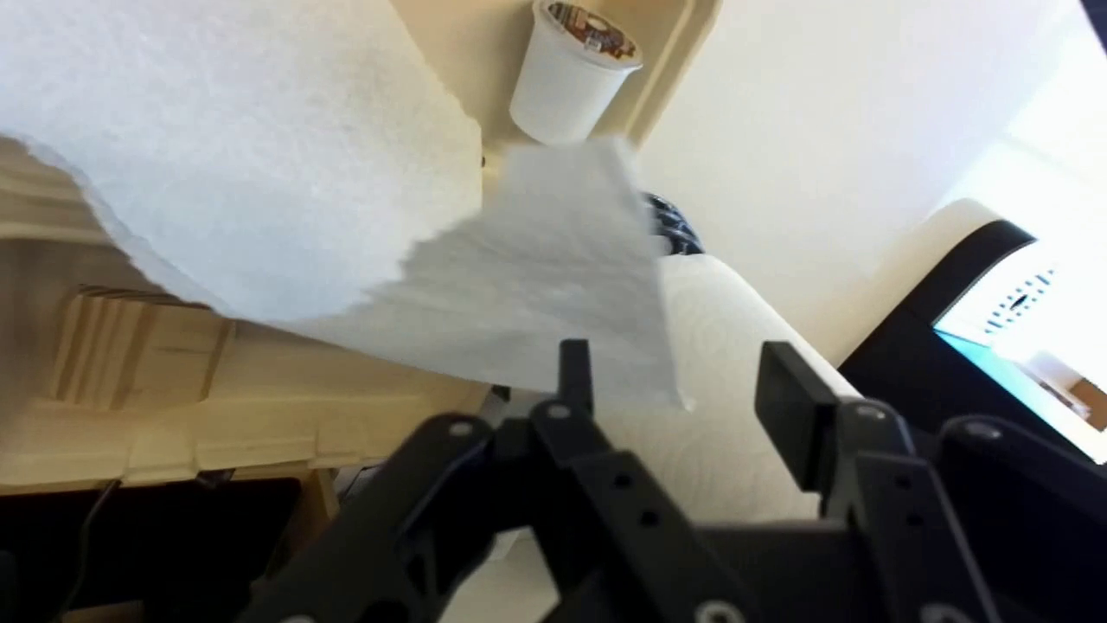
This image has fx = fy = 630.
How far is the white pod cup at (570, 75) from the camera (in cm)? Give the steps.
True size ~ 4.2 cm
Endpoints: (522, 64), (620, 87)
Size in pixels = sqrt((620 - 522)**2 + (87 - 64)**2) = 101 px
Distance = focal length * true size / size in pixels = 630 * 4.2 / 101 = 26.2 cm
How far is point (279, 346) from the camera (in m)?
0.323
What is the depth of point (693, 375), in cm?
29.5
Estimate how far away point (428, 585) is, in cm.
9.6
